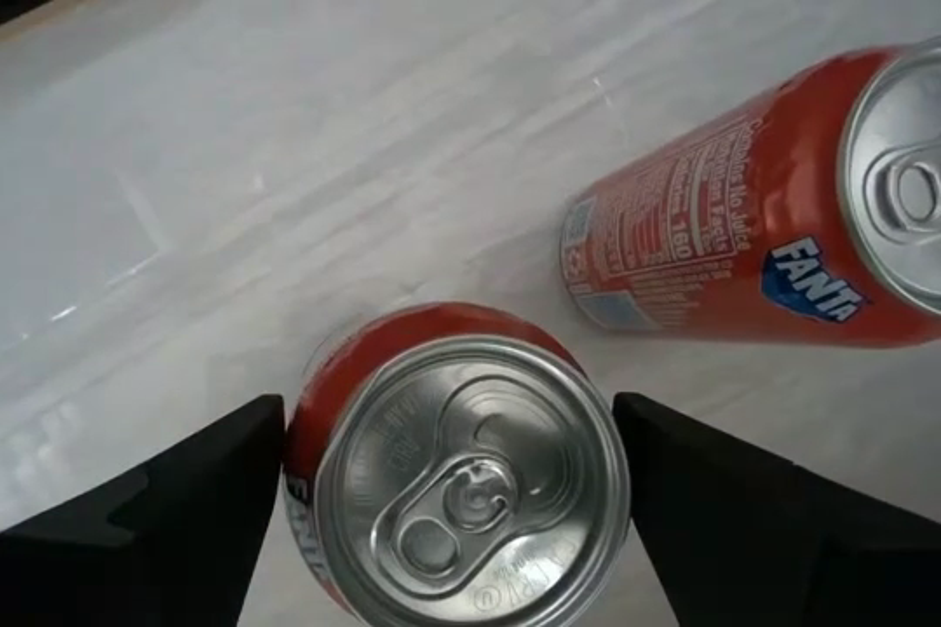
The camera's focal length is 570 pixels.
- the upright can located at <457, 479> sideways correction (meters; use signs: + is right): +0.001
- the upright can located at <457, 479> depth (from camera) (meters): 0.089
